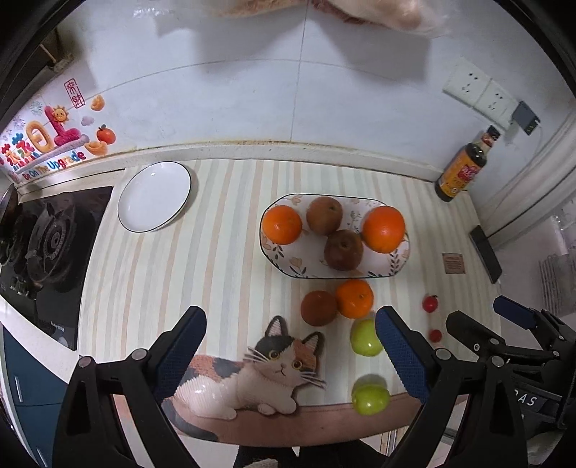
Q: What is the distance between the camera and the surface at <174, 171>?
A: The camera is separated from the surface at <174, 171> by 40.6 cm.
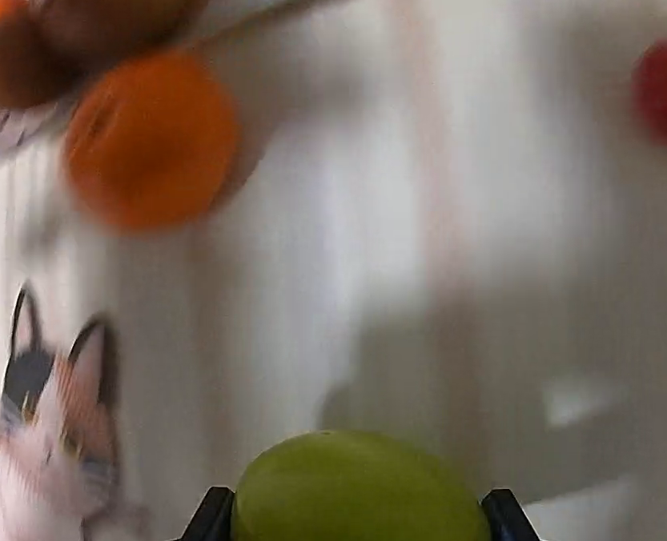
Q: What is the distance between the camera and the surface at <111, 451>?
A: The camera is separated from the surface at <111, 451> by 18.7 cm.
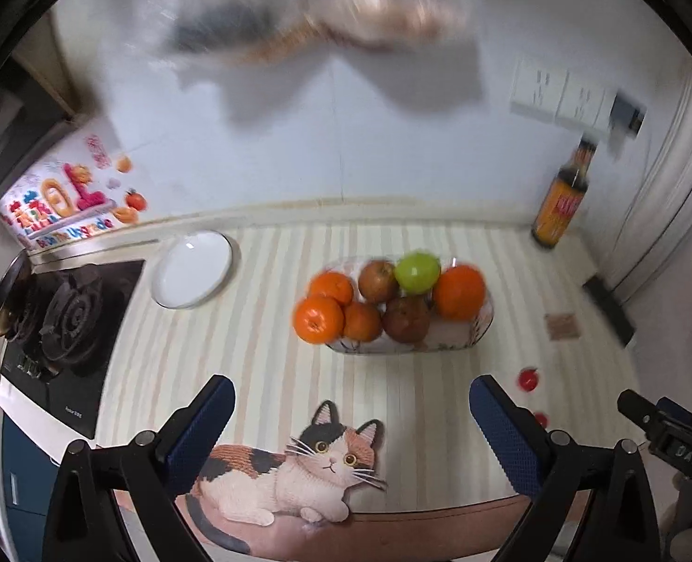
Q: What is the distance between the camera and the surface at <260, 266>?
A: The camera is separated from the surface at <260, 266> by 48.9 cm.
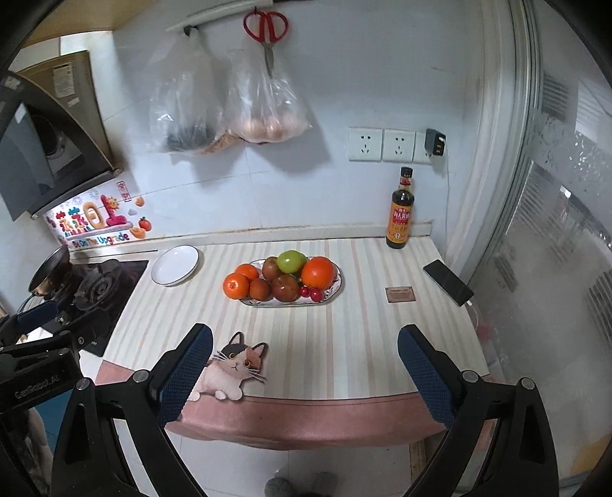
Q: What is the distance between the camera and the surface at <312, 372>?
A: The camera is separated from the surface at <312, 372> by 43.5 cm.
